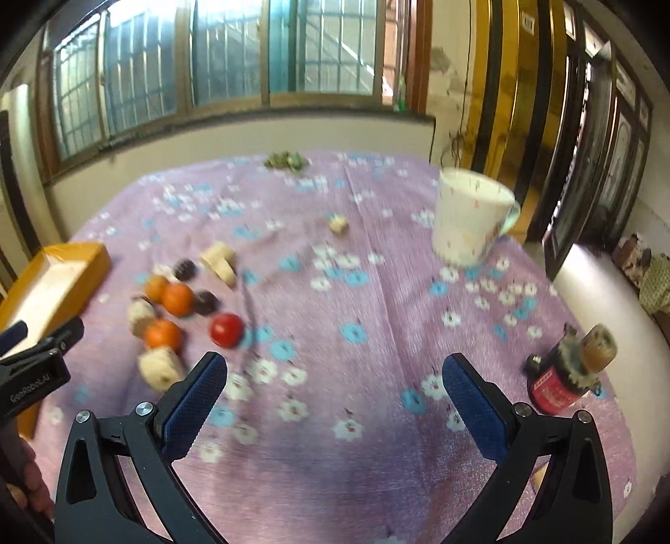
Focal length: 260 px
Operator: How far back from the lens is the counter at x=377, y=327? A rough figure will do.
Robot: 23 cm.
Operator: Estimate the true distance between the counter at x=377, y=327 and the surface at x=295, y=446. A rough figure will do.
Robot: About 13 cm.
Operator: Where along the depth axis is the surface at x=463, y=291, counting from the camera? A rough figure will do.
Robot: The depth is 27 cm.
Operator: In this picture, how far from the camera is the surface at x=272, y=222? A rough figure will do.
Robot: Looks like 37 cm.
